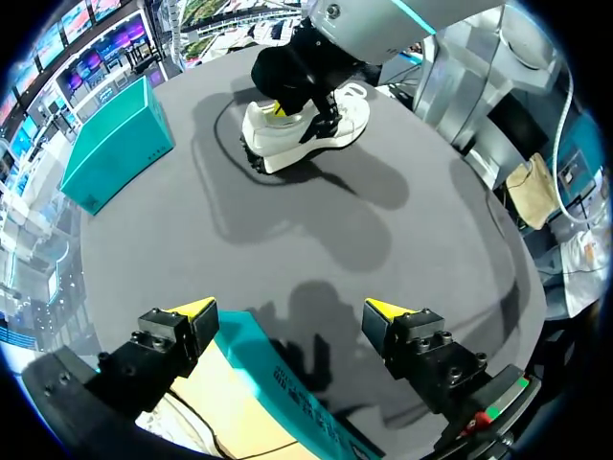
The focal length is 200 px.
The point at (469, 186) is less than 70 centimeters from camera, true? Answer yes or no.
Yes
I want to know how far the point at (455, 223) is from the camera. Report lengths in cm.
31.4 centimeters
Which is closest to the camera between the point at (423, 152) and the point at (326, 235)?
The point at (326, 235)
